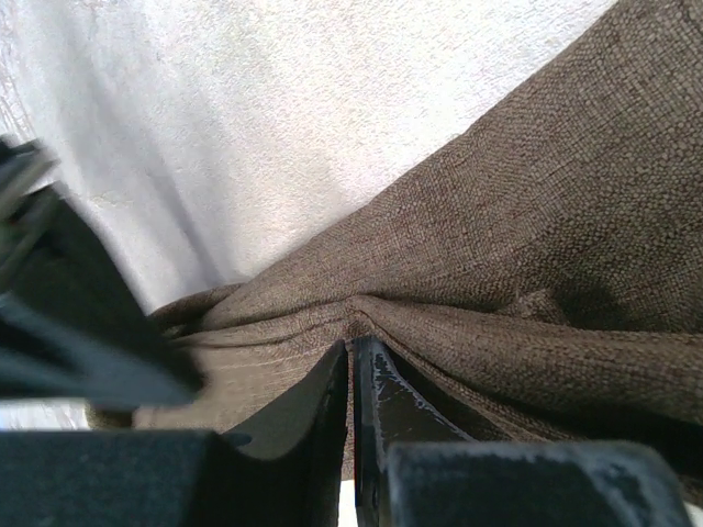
1. please estimate depth for the spot at (x=480, y=104)
(in inches)
~4.6 inches
2. How far back from the lens is the spot at (x=622, y=68) in inches?
~3.6 inches
3. Depth-wise, which is further back, the spot at (x=108, y=245) or the spot at (x=595, y=23)?
The spot at (x=108, y=245)
4. The spot at (x=453, y=429): less than 6 inches from camera? Write 1 for yes and 0 for no.
1
5. Work out how much farther the spot at (x=211, y=258) lies from the camera than the spot at (x=260, y=281) does. (in inches)
~1.2 inches
6. What's the 3D distance the spot at (x=595, y=23) to the spot at (x=108, y=245) in inches?
~6.2 inches
